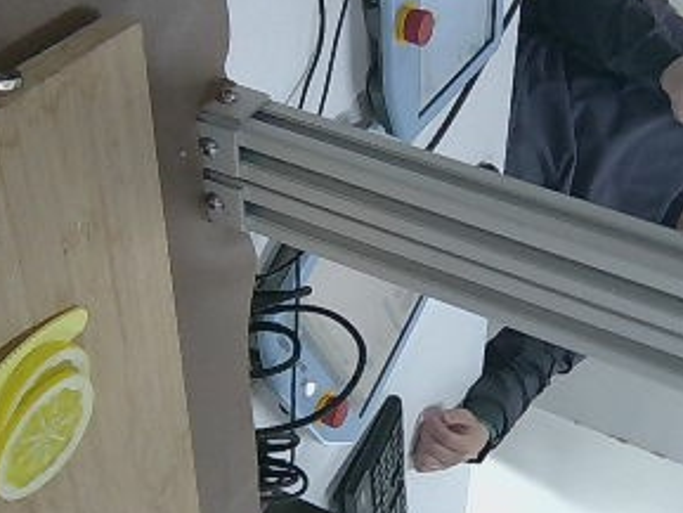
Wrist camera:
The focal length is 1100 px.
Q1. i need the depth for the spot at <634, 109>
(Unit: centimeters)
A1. Approximately 159.6 centimeters.

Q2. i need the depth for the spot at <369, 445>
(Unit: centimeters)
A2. Somewhere near 121.2 centimeters.

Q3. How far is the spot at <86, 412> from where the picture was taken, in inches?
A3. Maybe 19.1 inches.

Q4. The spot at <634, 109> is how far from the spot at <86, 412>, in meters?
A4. Estimated: 1.267 meters.

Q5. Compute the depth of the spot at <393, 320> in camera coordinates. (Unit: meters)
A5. 1.089 meters or so.

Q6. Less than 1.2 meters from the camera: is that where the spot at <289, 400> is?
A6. Yes.

